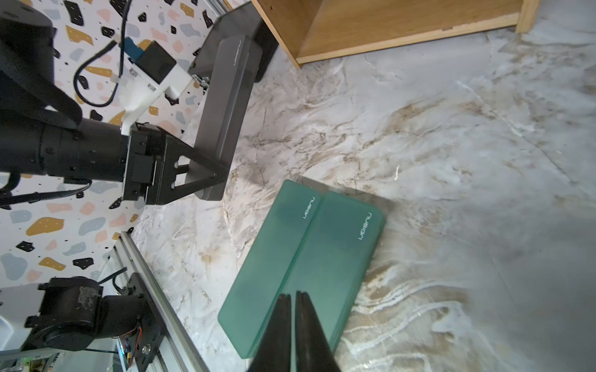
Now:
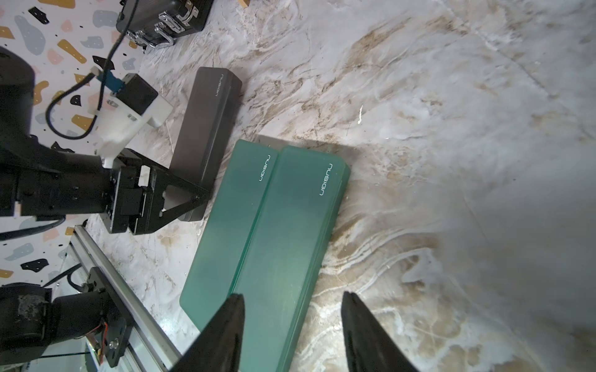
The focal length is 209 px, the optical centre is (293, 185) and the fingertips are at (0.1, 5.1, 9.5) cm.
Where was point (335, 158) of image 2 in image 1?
[373, 208]
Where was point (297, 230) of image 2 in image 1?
[335, 267]
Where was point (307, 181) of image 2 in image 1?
[347, 224]
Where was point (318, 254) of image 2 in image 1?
[354, 292]
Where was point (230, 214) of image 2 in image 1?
[273, 244]
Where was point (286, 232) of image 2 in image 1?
[325, 268]
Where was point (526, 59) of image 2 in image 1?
[549, 148]
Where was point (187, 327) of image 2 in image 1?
[217, 343]
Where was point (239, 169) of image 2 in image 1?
[284, 204]
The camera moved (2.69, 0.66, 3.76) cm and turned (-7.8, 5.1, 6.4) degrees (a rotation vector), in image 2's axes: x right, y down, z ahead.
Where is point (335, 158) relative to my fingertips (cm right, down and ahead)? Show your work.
Same point in image 1: (373, 208)
Lens distortion: small
Without the rotation = (373, 208) rotated by (7.8, -5.1, -6.4) degrees = (353, 171)
Disparity in x = 353 − 335 = 18 px
Pixels from centre = 353 − 293 = 60 px
Depth = (focal length × move right − pixels from centre × move ahead) ÷ disparity = (209 × 2.69 − 60 × 3.76) ÷ 18 = (562.21 − 225.6) ÷ 18 = 336.61 ÷ 18 = 18.7 cm
Right of the camera ≈ 3.8 cm
Down from the camera ≈ -2.2 cm
From the fingertips = (right, down, depth) − fingertips = (3.8, -2.2, 18.7) − (0.1, 5.1, 9.5) = (3.7, -7.3, 9.2) cm
Would closing now pinch that exact spot? no
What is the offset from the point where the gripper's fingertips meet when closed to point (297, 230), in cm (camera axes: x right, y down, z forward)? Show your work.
Same point in image 1: (335, 267)
Lens distortion: small
Without the rotation = (335, 267) rotated by (7.8, -5.1, -6.4) degrees = (321, 231)
Disparity in x = 321 − 297 = 24 px
Pixels from centre = 321 − 293 = 28 px
Depth = (focal length × move right − pixels from centre × move ahead) ÷ disparity = (209 × 2.69 − 28 × 3.76) ÷ 24 = (562.21 − 105.28) ÷ 24 = 456.93 ÷ 24 = 19.0 cm
Right of the camera ≈ 0.3 cm
Down from the camera ≈ 3.8 cm
From the fingertips = (right, down, depth) − fingertips = (0.3, 3.8, 19.0) − (0.1, 5.1, 9.5) = (0.2, -1.3, 9.5) cm
Would closing now pinch that exact spot? no
